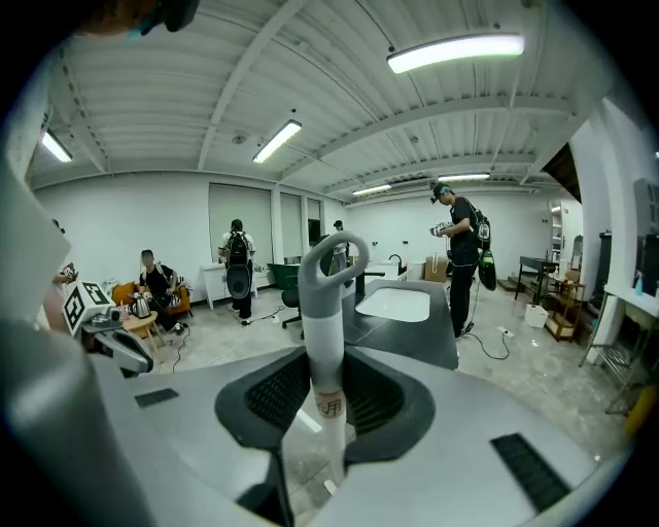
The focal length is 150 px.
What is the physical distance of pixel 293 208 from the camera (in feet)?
13.687

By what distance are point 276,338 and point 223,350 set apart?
0.606 m

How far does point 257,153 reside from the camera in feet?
6.595

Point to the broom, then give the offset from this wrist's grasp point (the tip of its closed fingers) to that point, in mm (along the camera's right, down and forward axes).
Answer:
(325,308), offset (5, -34, -29)

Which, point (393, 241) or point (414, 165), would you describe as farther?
point (393, 241)

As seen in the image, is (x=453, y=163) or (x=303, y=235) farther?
(x=303, y=235)

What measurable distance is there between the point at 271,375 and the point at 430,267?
446.8 cm

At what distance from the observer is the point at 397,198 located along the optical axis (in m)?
4.238

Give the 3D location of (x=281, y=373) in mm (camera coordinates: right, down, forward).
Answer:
(-24, 53, 70)

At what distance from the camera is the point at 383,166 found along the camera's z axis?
315.9 centimetres

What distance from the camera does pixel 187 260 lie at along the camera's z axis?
2.399 metres

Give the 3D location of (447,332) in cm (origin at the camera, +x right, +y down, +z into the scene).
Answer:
(35.6, 18.9, 38.3)

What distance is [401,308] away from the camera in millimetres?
623

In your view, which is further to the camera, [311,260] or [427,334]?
[427,334]

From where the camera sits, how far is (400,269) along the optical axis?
204.7 cm

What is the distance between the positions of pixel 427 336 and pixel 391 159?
3736 mm

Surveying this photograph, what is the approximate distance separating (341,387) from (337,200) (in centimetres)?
561.5

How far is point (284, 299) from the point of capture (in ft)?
5.758
